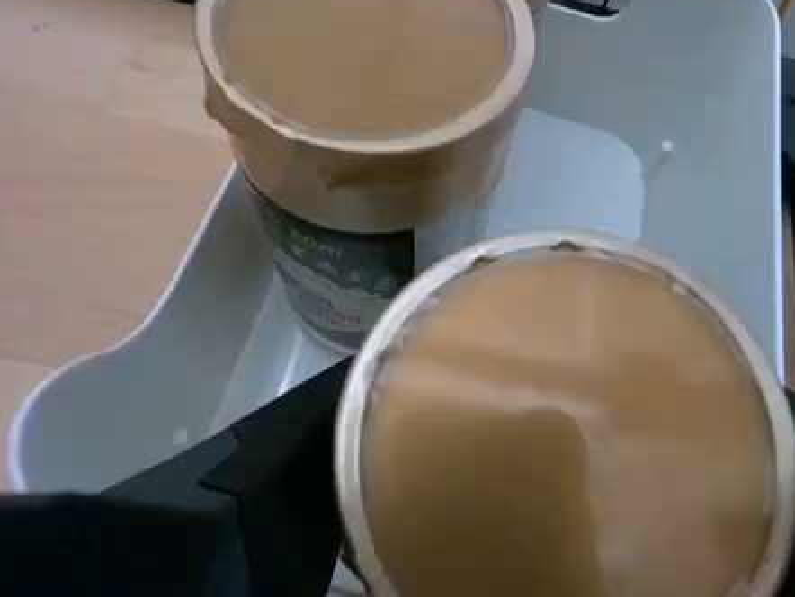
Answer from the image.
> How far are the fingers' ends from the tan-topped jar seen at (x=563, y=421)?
3.4 cm
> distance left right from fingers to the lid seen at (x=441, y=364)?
Left 1.5 cm
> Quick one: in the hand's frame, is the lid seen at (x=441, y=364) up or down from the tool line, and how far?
Up 1.7 cm
